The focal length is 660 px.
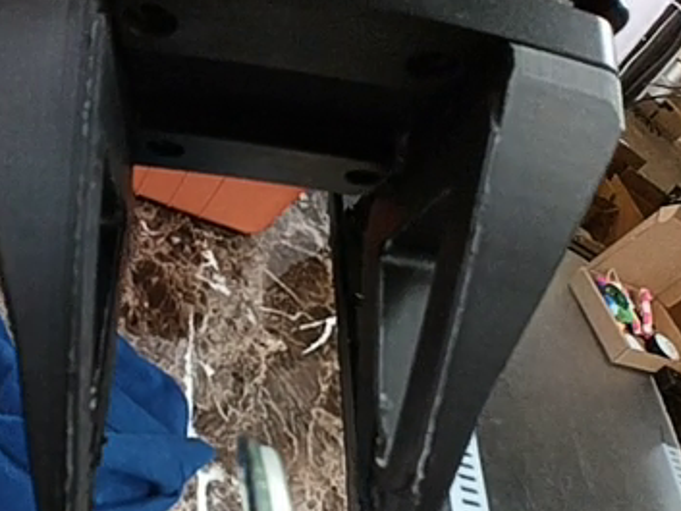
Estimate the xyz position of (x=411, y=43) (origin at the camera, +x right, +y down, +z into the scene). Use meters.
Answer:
(0.010, -0.029, 0.087)

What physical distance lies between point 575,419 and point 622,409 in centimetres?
11.3

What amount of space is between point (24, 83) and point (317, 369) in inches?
16.14

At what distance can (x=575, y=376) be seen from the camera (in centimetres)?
67.5

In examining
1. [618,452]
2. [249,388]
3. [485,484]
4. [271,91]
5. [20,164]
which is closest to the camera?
[20,164]

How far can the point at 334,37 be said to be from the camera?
0.087 metres

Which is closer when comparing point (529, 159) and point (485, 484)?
point (529, 159)

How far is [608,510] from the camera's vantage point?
1.803ft

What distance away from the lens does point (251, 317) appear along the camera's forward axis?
46.7 centimetres

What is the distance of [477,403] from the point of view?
88 mm

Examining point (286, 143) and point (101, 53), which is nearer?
point (101, 53)

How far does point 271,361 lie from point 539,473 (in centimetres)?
25.6

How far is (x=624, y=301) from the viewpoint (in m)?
0.810

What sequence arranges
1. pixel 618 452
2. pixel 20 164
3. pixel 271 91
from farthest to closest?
1. pixel 618 452
2. pixel 271 91
3. pixel 20 164

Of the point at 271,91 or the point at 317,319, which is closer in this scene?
the point at 271,91

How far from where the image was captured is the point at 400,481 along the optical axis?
3.56 inches

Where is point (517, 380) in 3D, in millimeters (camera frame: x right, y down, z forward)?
(170, 116, 607)

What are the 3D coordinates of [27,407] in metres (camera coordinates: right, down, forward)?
(-0.039, 0.019, 0.075)

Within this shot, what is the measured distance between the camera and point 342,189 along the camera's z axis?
5.45 inches

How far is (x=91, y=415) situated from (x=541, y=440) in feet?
1.764

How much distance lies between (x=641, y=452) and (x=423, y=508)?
2.220ft

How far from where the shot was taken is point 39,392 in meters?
0.075
